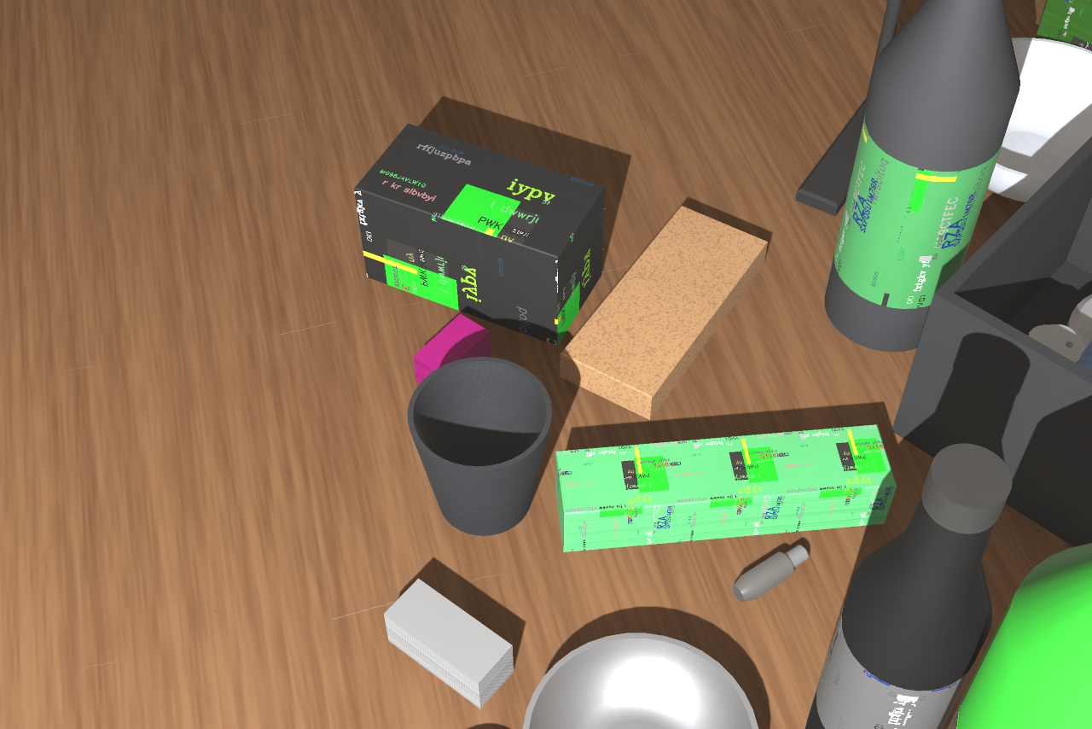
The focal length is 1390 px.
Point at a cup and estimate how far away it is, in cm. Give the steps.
Position in the image: (481, 433)
Edge pixels: (458, 360), (520, 521)
Size in pixels = √((520 - 458)² + (521 - 360)²) = 173 px
Physical size ≈ 9.6 cm
Depth = focal length × physical size / size in pixels = 1390 × 9.6 / 173 = 77.1 cm
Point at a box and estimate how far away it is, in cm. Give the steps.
Position in the image: (481, 232)
Edge pixels: (354, 190), (601, 273)
Size in pixels = √((601 - 354)² + (273 - 190)²) = 261 px
Physical size ≈ 16.5 cm
Depth = focal length × physical size / size in pixels = 1390 × 16.5 / 261 = 87.9 cm
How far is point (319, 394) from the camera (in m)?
0.844
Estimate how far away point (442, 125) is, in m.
1.004
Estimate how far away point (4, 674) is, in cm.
72.5
